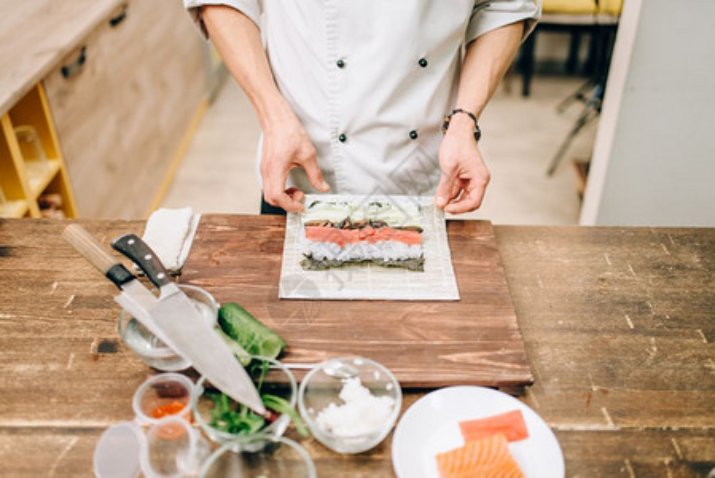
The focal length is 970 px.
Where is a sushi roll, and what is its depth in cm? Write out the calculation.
Pixel: (362, 235)
Edge pixels: (301, 235), (421, 236)
Apparent size = √((421 - 301)² + (236 - 235)²) = 120 px
Physical size ≈ 17.8 cm
Distance = focal length × physical size / apparent size = 970 × 17.8 / 120 = 143.9 cm
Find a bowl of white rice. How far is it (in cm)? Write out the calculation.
Pixel: (349, 403)
Edge pixels: (298, 400), (400, 405)
Apparent size = √((400 - 298)² + (405 - 400)²) = 102 px
Physical size ≈ 12.9 cm
Distance = focal length × physical size / apparent size = 970 × 12.9 / 102 = 122.7 cm
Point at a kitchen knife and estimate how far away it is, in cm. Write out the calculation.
Pixel: (190, 329)
Edge pixels: (121, 236), (258, 413)
Apparent size = √((258 - 121)² + (413 - 236)²) = 224 px
Physical size ≈ 28.5 cm
Distance = focal length × physical size / apparent size = 970 × 28.5 / 224 = 123.4 cm
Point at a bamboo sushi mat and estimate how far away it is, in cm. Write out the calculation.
Pixel: (371, 273)
Edge pixels: (281, 270), (451, 258)
Apparent size = √((451 - 281)² + (270 - 258)²) = 170 px
Physical size ≈ 25.0 cm
Distance = focal length × physical size / apparent size = 970 × 25.0 / 170 = 142.6 cm
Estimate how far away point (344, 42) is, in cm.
159.7
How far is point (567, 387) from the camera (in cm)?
129.5
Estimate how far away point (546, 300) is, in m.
1.443
